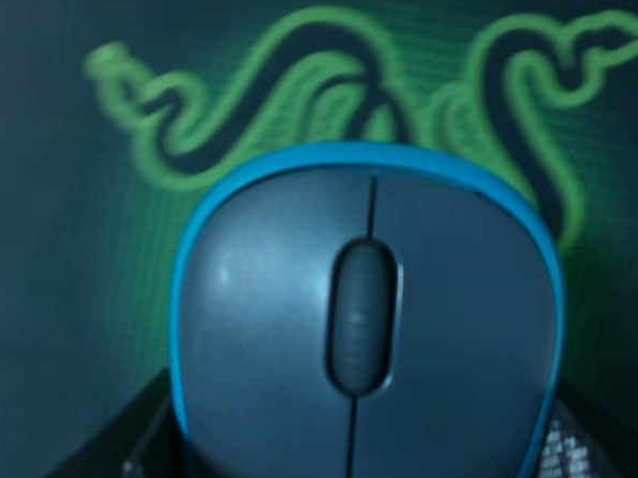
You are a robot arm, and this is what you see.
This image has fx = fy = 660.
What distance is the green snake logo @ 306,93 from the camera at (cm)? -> About 19 cm.
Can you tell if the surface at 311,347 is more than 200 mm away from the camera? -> No.
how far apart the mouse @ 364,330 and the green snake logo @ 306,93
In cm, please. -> About 11 cm.
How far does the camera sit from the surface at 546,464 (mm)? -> About 109 mm.
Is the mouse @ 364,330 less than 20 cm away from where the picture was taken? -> Yes.
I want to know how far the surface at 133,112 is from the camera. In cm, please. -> About 19 cm.
